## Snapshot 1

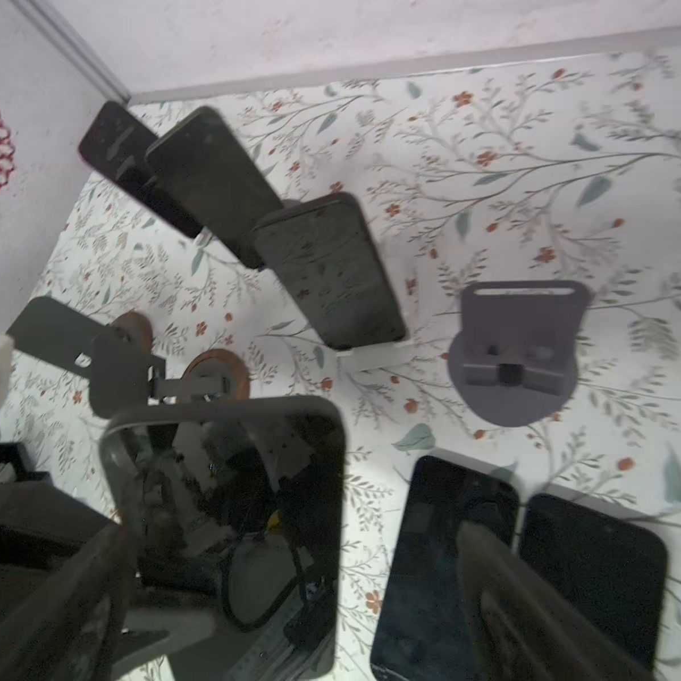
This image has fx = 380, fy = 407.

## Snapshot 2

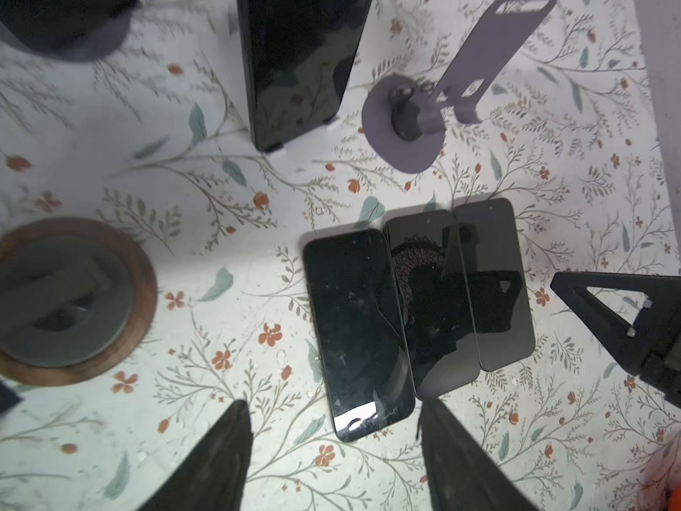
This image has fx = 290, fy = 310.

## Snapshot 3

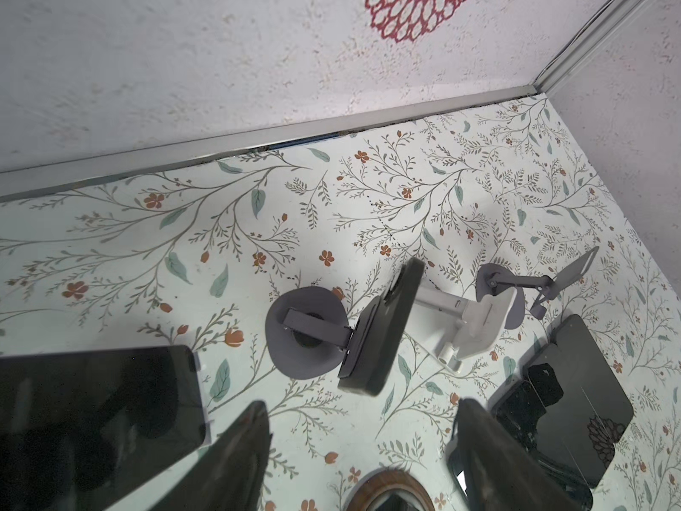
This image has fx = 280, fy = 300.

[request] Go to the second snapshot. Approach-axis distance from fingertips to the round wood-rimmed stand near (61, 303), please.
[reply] The round wood-rimmed stand near (61, 303) is 62 millimetres ahead.
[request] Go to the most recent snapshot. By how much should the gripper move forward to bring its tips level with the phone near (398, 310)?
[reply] About 52 millimetres, forward only.
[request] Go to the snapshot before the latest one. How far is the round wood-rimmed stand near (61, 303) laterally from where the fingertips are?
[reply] For the round wood-rimmed stand near (61, 303): 140 millimetres to the left.
